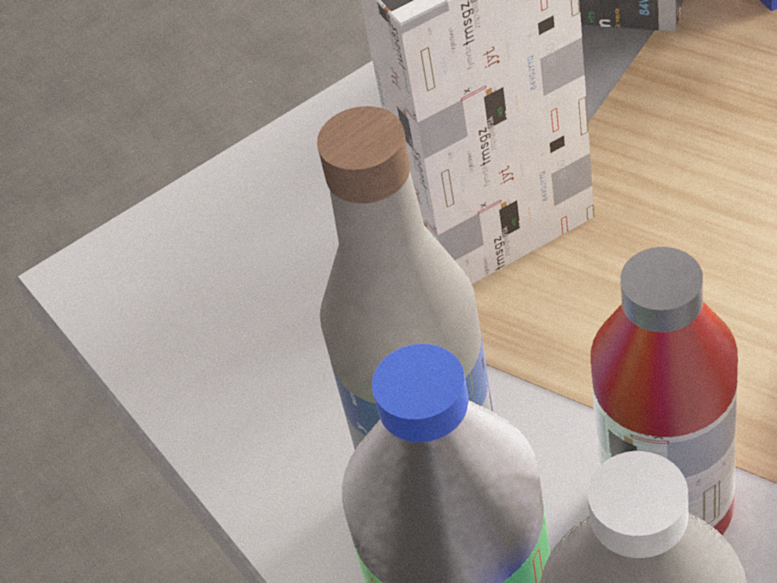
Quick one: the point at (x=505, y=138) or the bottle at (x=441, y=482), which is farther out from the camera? The point at (x=505, y=138).
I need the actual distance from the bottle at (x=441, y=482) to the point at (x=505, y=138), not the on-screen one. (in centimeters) 25.3 centimeters.
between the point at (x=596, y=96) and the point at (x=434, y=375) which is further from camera The point at (x=596, y=96).
